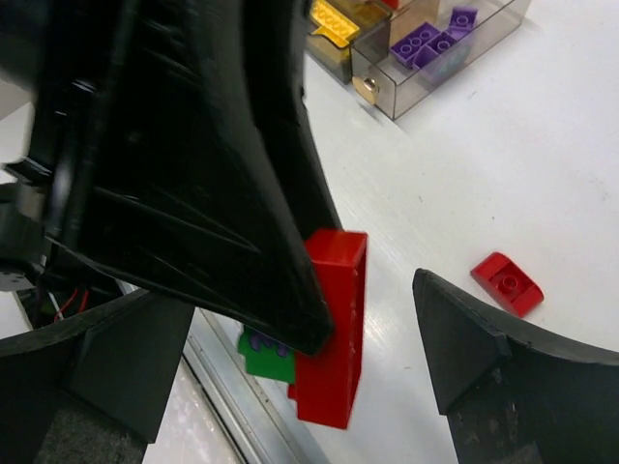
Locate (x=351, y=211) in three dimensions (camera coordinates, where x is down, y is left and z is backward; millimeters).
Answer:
(-20, -37, -424)

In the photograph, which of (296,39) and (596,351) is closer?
(596,351)

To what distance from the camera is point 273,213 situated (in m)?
0.103

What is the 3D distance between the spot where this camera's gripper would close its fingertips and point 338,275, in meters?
0.037

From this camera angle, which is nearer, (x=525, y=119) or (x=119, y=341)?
(x=119, y=341)

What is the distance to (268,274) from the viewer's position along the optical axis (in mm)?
110

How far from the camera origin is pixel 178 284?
0.114m

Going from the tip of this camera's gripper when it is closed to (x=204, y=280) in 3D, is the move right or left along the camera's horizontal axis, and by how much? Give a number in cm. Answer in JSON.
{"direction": "left", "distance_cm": 2.8}

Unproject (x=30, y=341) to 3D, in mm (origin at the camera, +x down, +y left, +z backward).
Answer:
(23, 59, -77)

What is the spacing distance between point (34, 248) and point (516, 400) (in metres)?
0.391

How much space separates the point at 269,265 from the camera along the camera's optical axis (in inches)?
4.27

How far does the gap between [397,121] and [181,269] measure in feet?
1.304

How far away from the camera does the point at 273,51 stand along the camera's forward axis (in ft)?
0.437

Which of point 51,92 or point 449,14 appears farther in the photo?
point 449,14

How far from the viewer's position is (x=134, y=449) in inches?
3.99

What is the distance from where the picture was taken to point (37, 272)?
347 millimetres

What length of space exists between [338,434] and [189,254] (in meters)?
0.302

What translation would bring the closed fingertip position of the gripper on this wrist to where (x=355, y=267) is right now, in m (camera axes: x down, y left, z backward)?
(-0.008, -0.017, 0.035)

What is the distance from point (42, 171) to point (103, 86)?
0.033 m

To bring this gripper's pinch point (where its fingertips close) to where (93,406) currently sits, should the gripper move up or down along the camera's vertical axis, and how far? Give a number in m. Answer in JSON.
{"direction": "down", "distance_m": 0.020}

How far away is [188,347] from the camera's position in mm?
402

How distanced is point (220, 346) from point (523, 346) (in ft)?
1.199

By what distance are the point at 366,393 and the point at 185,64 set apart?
1.110 feet

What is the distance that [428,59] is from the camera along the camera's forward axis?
1.475ft

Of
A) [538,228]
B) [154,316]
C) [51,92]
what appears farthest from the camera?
[538,228]

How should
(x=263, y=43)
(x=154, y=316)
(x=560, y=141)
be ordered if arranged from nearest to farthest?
(x=154, y=316) → (x=263, y=43) → (x=560, y=141)

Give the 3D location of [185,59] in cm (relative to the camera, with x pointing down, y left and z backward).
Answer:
(-4.0, 3.1, -8.8)
